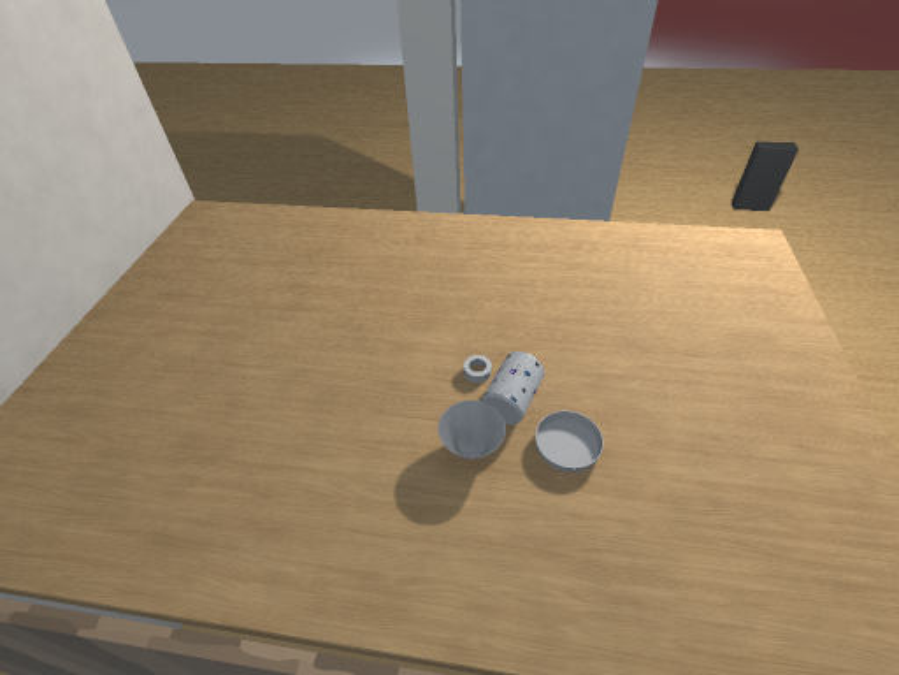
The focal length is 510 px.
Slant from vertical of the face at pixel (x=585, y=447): 90°
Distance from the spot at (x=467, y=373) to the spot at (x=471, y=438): 129 mm
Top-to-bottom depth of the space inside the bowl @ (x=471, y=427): 50 mm
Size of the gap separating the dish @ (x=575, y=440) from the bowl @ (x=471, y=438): 57 mm
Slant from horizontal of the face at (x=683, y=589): 0°
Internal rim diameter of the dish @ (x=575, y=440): 104 mm
